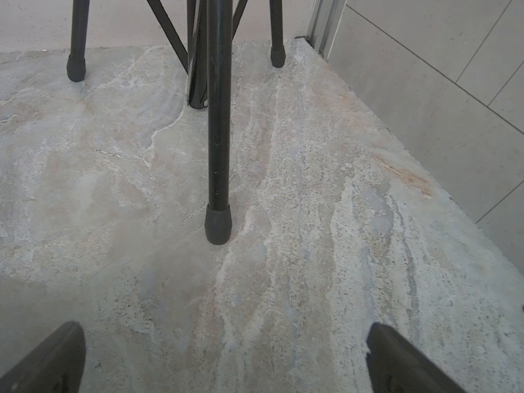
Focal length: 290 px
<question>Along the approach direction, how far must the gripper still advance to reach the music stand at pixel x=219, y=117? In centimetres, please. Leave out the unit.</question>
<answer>9.9</answer>
